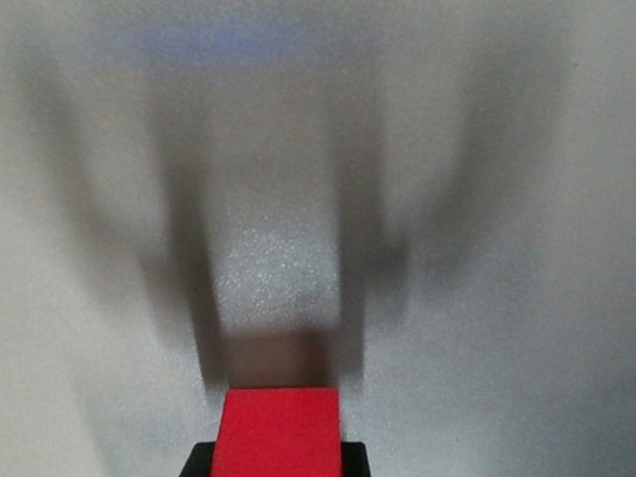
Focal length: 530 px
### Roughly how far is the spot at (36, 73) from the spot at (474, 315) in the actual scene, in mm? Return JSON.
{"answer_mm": 134}

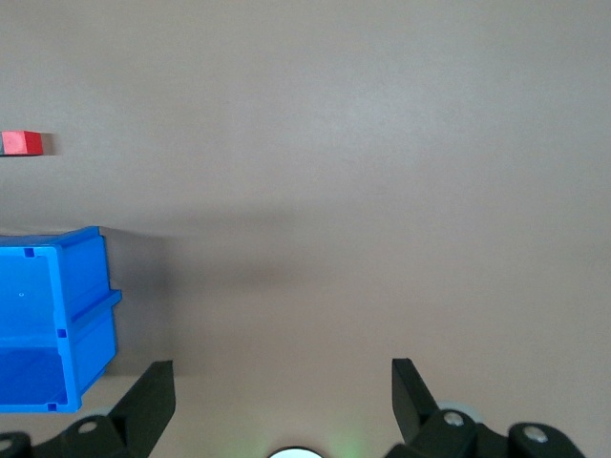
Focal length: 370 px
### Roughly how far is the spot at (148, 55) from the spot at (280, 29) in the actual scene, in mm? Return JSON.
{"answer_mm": 211}

